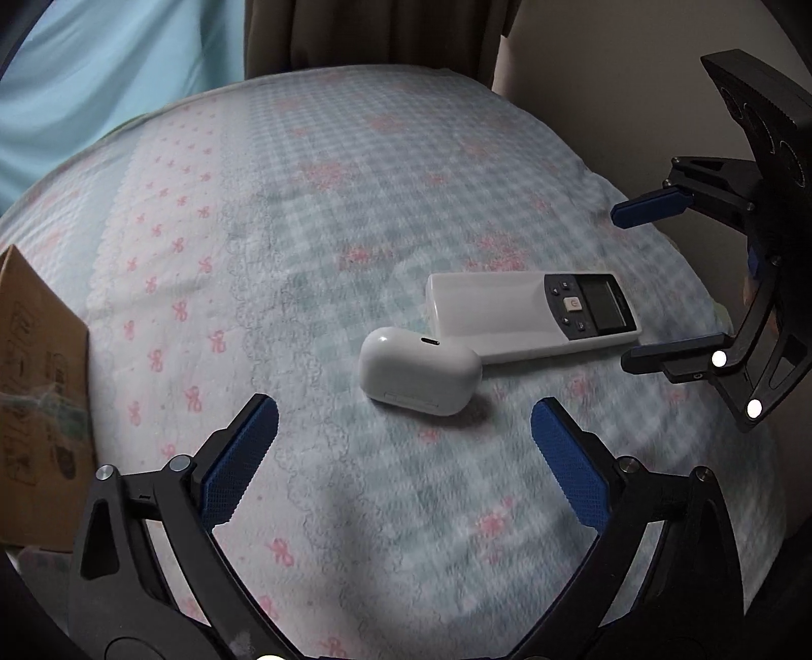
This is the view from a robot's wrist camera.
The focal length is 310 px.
(1) For this image, determine the depth of the white earbud case. (in centimeters) Answer in JSON.
Solution: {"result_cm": 13.7}
(2) What's the physical length of the white earbud case in centimeters? Answer in JSON.
Solution: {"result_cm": 5.6}
(3) Please report the distance between the lens and the white remote control. (in centimeters) Answer in JSON.
Solution: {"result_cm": 17.5}
(4) Depth estimate for the patterned bedspread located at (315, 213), please. (in centimeters) Answer in JSON.
Solution: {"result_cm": 22.1}
